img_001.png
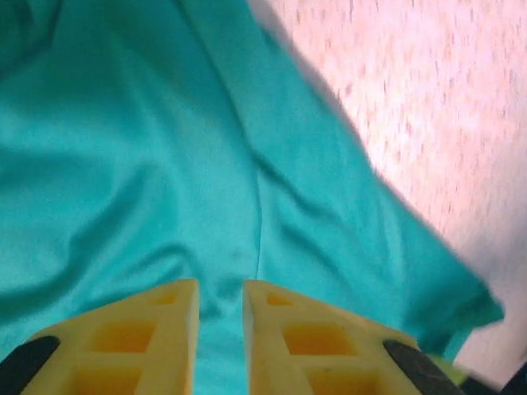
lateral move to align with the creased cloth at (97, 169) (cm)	left by 5
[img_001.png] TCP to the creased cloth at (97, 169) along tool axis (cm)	6
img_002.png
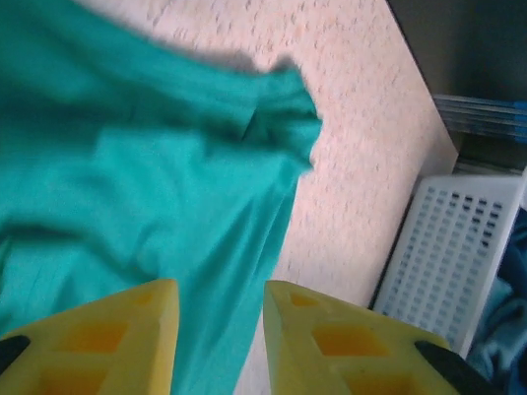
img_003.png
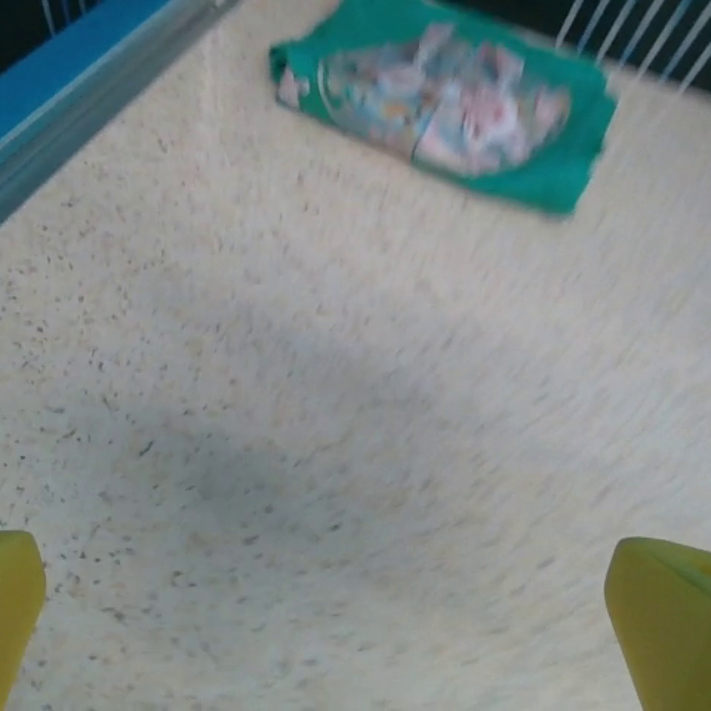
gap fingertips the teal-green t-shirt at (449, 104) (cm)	33
